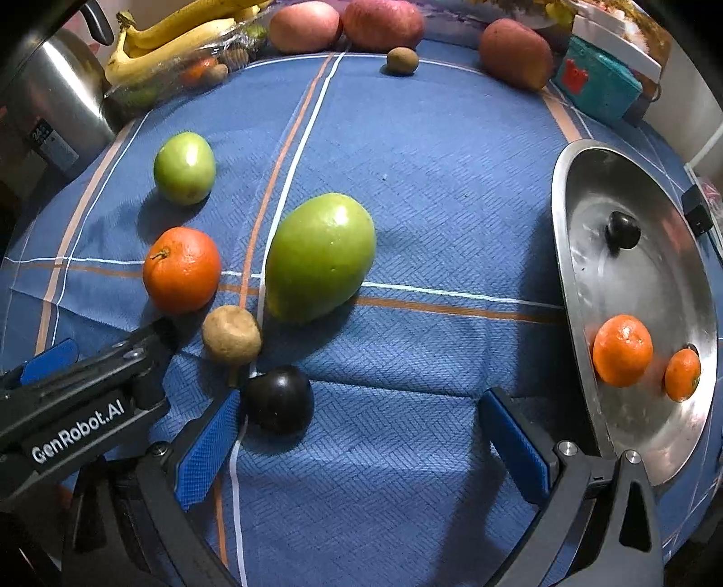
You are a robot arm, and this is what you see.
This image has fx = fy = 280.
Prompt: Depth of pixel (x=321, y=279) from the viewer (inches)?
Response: 3.6 in

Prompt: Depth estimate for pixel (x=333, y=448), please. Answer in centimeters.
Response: 10.2 cm

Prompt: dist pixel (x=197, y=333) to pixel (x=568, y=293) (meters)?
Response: 0.158 m

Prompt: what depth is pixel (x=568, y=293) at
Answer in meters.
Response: 0.082 m

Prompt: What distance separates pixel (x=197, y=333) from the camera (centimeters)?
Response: 11.4 cm

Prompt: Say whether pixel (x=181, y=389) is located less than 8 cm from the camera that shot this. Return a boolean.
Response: false

